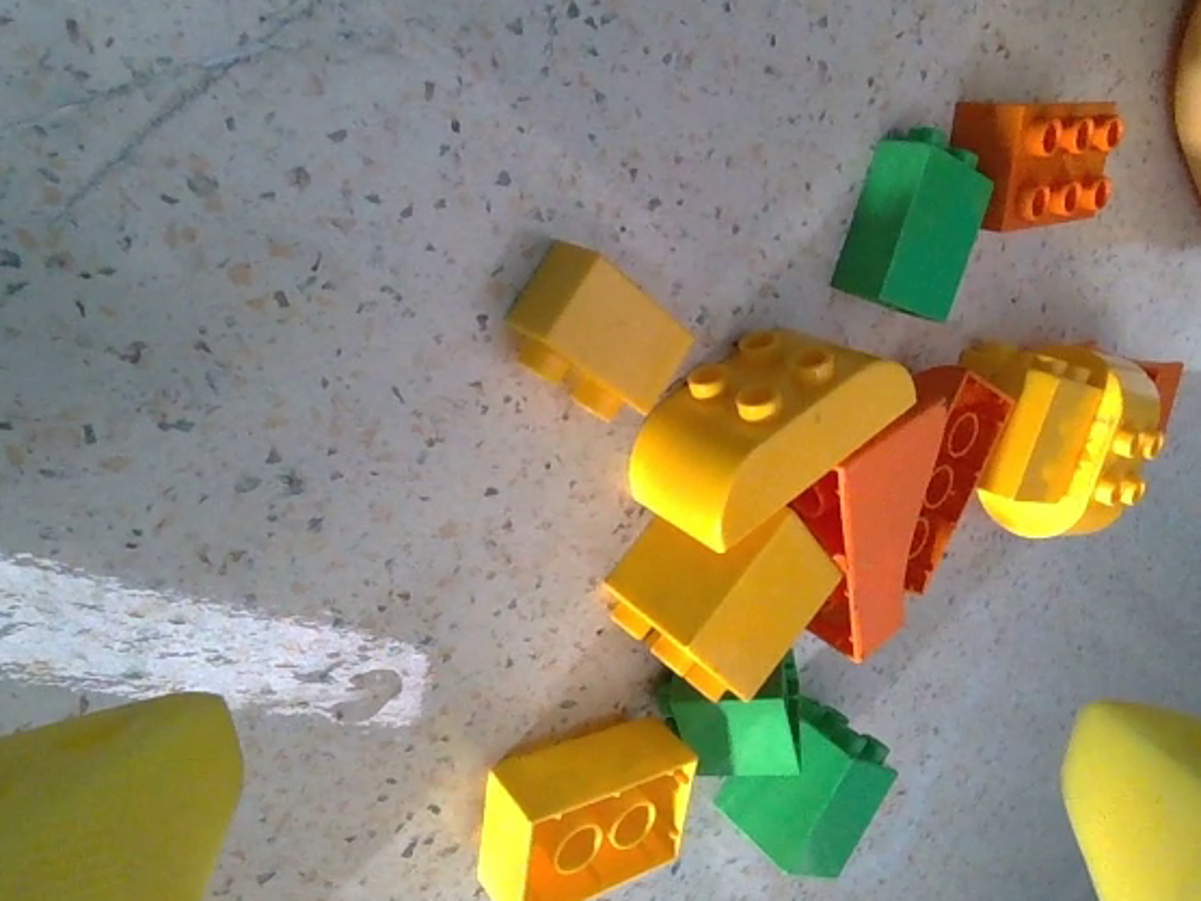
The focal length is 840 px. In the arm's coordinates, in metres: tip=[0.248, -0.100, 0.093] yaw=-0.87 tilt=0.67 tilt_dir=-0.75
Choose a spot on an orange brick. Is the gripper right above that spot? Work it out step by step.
Orange brick: at (1042, 152)
Spot straight below the gripper: (368, 477)
Error right in the image ~ 0.169 m
Error up in the image ~ 0.050 m
Image right, in the arm's axes = (cos(yaw), sin(yaw)) = (cos(-0.87), sin(-0.87)) = (0.645, -0.764)
Image up, in the arm's axes = (-sin(yaw), cos(yaw)) = (0.764, 0.645)
Move = error right * image right + error up * image up = 0.169 * (0.645, -0.764) + 0.050 * (0.764, 0.645) = (0.147, -0.097) m
New position = tip + move = (0.248, -0.100) + (0.147, -0.097) = (0.395, -0.197) m
Length of the move = sqrt(0.147**2 + (-0.097)**2) = 0.176 m
Lined up (within 0.02 m)? 0.176 >= 0.02, so no
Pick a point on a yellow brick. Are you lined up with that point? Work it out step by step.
Yellow brick: at (597, 335)
Spot straight below the gripper: (368, 477)
Error right in the image ~ 0.041 m
Error up in the image ~ 0.023 m
Image right, in the arm's axes = (cos(yaw), sin(yaw)) = (cos(-0.87), sin(-0.87)) = (0.645, -0.764)
Image up, in the arm's axes = (-sin(yaw), cos(yaw)) = (0.764, 0.645)
Move = error right * image right + error up * image up = 0.041 * (0.645, -0.764) + 0.023 * (0.764, 0.645) = (0.044, -0.016) m
New position = tip + move = (0.248, -0.100) + (0.044, -0.016) = (0.292, -0.116) m
Length of the move = sqrt(0.044**2 + (-0.016)**2) = 0.047 m
Lined up (within 0.02 m)? 0.047 >= 0.02, so no
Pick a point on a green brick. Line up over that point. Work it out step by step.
Green brick: at (923, 204)
Spot straight below the gripper: (368, 477)
Error right in the image ~ 0.134 m
Error up in the image ~ 0.040 m
Image right, in the arm's axes = (cos(yaw), sin(yaw)) = (cos(-0.87), sin(-0.87)) = (0.645, -0.764)
Image up, in the arm's axes = (-sin(yaw), cos(yaw)) = (0.764, 0.645)
Move = error right * image right + error up * image up = 0.134 * (0.645, -0.764) + 0.040 * (0.764, 0.645) = (0.117, -0.077) m
New position = tip + move = (0.248, -0.100) + (0.117, -0.077) = (0.365, -0.177) m
Length of the move = sqrt(0.117**2 + (-0.077)**2) = 0.140 m
Already lined up (within 0.02 m)? 0.140 >= 0.02, so no
